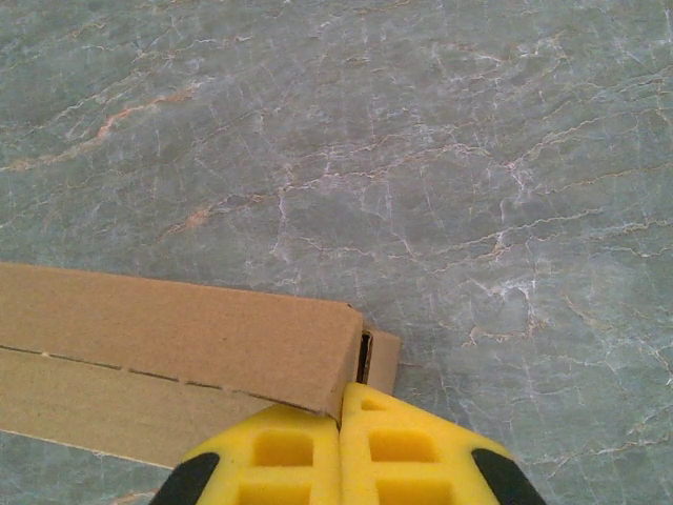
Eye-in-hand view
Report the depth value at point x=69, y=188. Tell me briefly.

Estimated at 30.7 cm.

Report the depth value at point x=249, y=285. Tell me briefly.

Estimated at 26.3 cm.

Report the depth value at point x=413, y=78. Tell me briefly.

Estimated at 27.2 cm.

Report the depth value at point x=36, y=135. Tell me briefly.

Estimated at 32.5 cm.

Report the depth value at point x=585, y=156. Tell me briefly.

Estimated at 24.0 cm.

